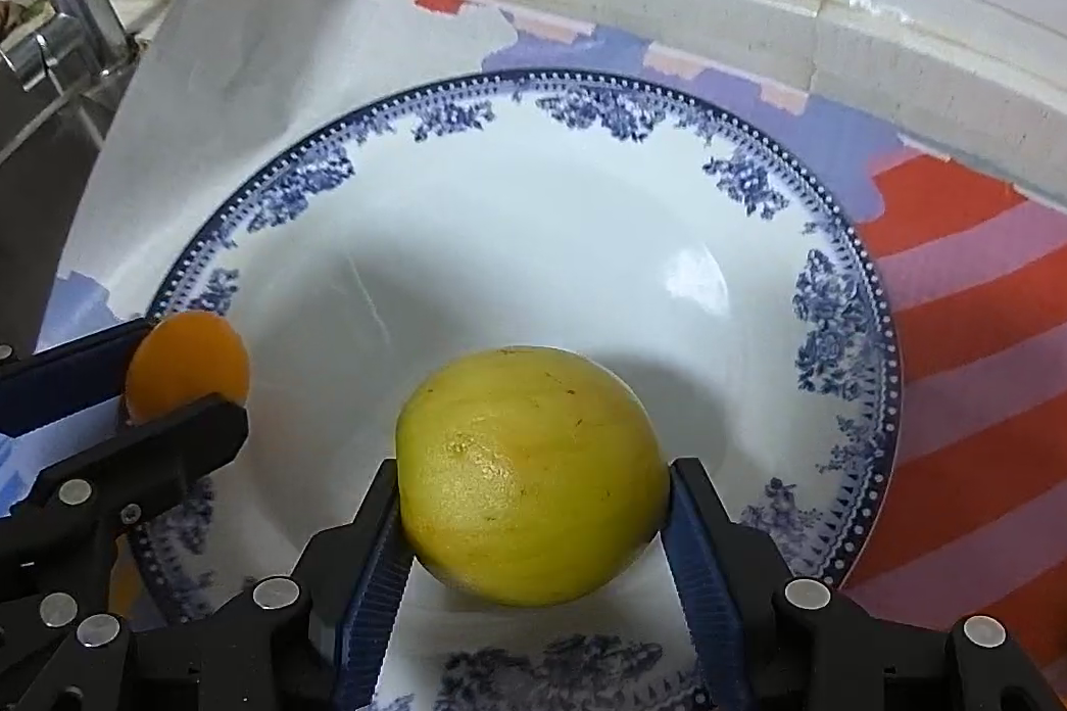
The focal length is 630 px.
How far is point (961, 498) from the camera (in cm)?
12.4
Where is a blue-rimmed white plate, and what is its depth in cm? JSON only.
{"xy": [836, 294], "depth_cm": 15.2}
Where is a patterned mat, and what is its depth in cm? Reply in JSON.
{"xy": [1043, 338], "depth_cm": 14.2}
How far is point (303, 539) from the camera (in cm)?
13.8
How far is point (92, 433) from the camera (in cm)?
16.7
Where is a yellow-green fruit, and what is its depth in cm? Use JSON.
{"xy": [533, 472], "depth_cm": 9.6}
